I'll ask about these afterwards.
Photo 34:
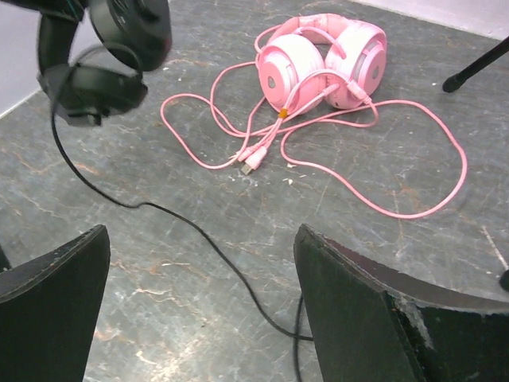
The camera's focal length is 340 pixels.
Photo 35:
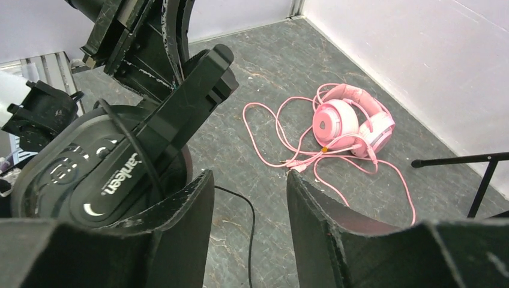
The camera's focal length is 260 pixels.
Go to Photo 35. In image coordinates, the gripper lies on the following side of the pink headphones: left.
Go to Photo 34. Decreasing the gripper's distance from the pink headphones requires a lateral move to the right.
